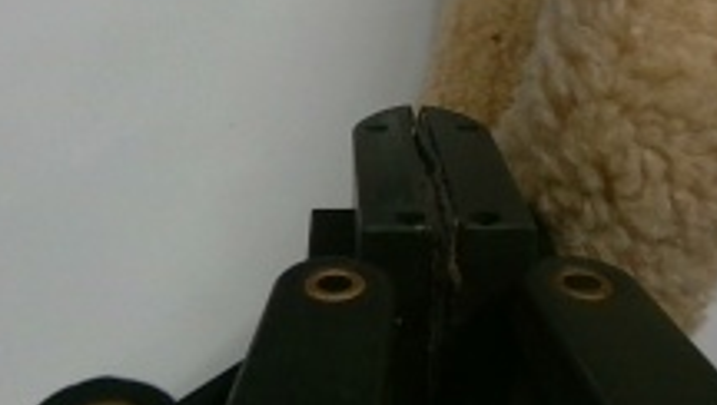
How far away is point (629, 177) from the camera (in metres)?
0.093

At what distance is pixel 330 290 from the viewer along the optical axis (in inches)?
3.02

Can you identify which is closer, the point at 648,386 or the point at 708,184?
the point at 648,386

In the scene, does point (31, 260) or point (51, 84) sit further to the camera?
point (51, 84)

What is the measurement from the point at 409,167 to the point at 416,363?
0.082ft

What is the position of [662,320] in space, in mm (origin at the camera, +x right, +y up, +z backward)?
(29, -11, -71)

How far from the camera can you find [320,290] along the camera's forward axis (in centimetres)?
7.6

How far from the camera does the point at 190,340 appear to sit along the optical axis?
17.0 cm

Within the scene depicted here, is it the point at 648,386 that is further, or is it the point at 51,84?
the point at 51,84

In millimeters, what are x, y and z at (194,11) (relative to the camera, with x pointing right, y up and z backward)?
(-57, 66, -244)

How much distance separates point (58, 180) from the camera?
0.201m

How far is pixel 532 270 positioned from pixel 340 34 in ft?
0.556

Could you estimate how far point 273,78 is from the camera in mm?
223

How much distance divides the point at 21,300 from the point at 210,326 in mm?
49

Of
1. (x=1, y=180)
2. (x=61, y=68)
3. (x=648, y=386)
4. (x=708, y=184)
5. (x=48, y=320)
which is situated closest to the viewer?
(x=648, y=386)

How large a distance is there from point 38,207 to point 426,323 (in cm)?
14.7

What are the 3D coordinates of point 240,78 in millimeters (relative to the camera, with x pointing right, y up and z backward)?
(-37, 39, -224)

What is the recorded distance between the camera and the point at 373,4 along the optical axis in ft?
0.799

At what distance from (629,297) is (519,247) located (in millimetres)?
12

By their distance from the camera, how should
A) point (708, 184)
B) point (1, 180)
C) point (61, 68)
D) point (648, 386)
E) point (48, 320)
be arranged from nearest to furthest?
point (648, 386) < point (708, 184) < point (48, 320) < point (1, 180) < point (61, 68)

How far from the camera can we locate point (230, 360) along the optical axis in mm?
167

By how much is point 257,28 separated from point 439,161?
158 mm

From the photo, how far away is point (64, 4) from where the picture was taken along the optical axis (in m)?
0.249
